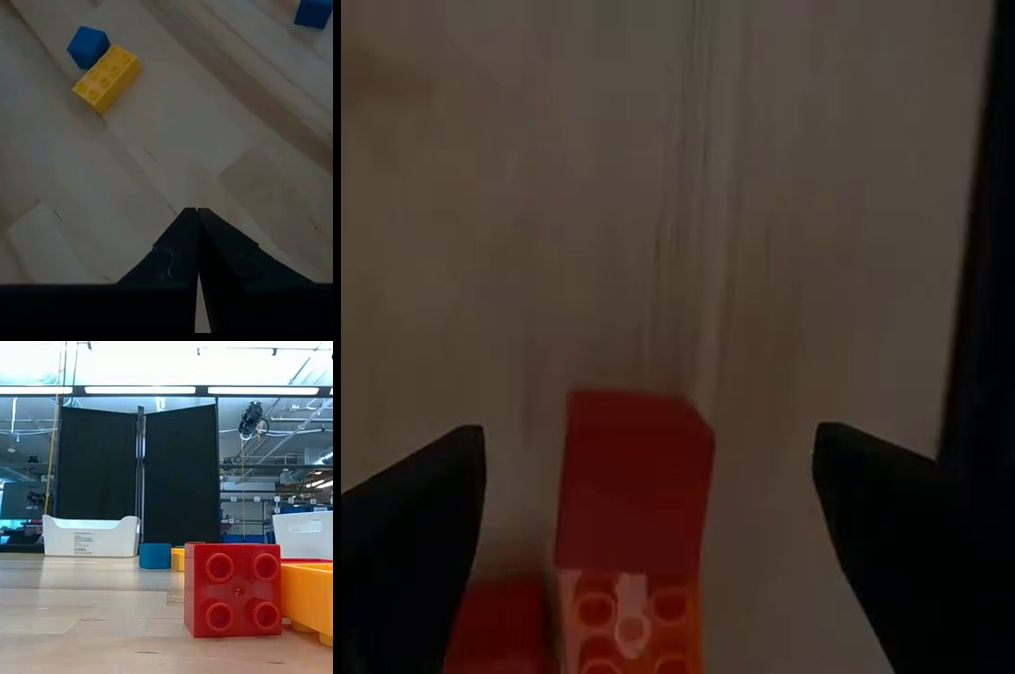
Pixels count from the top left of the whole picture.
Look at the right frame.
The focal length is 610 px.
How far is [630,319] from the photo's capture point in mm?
144

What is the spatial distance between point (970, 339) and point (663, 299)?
0.076 meters

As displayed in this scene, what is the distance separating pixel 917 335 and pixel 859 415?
2.4 cm

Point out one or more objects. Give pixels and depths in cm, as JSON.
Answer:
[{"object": "red block", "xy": [634, 476], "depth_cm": 12.3}]

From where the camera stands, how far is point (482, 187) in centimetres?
13.4

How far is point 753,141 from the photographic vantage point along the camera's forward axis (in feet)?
0.466

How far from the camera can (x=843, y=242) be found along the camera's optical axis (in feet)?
0.489

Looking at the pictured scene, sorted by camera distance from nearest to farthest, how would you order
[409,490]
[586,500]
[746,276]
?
[409,490]
[586,500]
[746,276]

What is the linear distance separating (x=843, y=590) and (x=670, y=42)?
142 mm

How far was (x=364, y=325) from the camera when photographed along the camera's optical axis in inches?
5.30

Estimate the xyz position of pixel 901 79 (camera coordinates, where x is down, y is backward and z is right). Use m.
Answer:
(-0.059, -0.145, 0.050)

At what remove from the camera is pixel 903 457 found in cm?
9.1

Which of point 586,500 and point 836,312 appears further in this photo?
point 836,312

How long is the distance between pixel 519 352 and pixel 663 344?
35 mm

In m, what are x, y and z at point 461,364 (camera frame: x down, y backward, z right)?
(0.007, -0.140, -0.052)

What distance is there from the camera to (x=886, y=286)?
0.152m

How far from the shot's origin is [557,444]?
14.6 cm

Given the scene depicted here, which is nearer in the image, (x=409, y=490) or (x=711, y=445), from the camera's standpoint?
(x=409, y=490)
